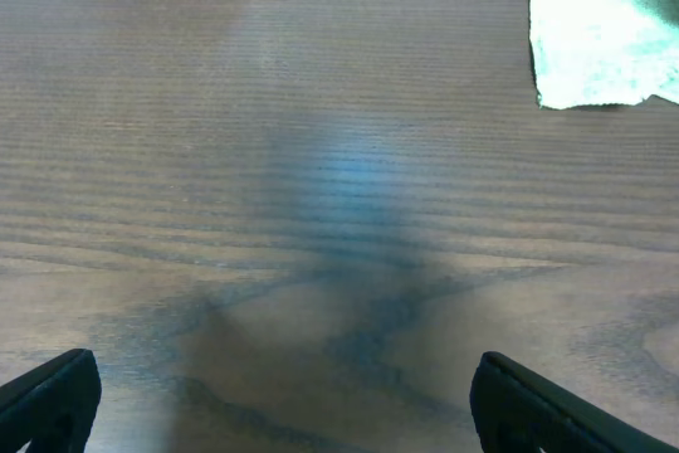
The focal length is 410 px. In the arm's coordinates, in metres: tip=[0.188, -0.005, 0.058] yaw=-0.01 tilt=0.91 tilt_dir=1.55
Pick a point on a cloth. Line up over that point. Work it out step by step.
Cloth: at (604, 42)
Going straight down, the gripper lands at: (275, 393)
Gap right in the picture ≈ 0.195 m
Gap up in the picture ≈ 0.199 m
Picture right, in the arm's axes = (cos(yaw), sin(yaw)) = (cos(-0.01), sin(-0.01)) = (1.000, -0.010)
Picture up, in the arm's axes = (-sin(yaw), cos(yaw)) = (0.010, 1.000)
Move = gap right * picture right + gap up * picture up = 0.195 * (1.000, -0.010) + 0.199 * (0.010, 1.000) = (0.197, 0.197) m
New position = tip + move = (0.188, -0.005) + (0.197, 0.197) = (0.385, 0.192) m
Length of the move = sqrt(0.197^2 + 0.197^2) = 0.279 m
Lined up before moving (within 0.02 m)? 0.279 >= 0.02, so no
